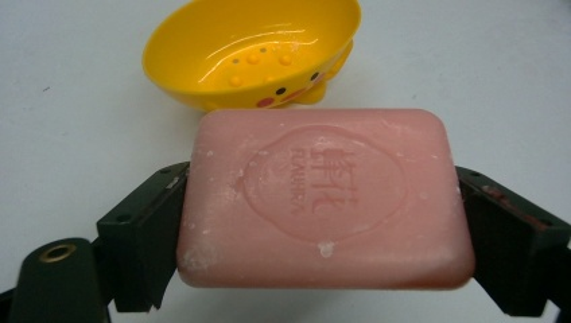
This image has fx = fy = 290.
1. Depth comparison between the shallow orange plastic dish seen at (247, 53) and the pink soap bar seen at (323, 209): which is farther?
shallow orange plastic dish
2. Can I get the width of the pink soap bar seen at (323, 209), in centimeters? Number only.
4.8
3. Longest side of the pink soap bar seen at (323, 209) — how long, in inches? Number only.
2.9
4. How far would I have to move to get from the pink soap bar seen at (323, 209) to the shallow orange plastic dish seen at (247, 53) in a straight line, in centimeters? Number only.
14.6
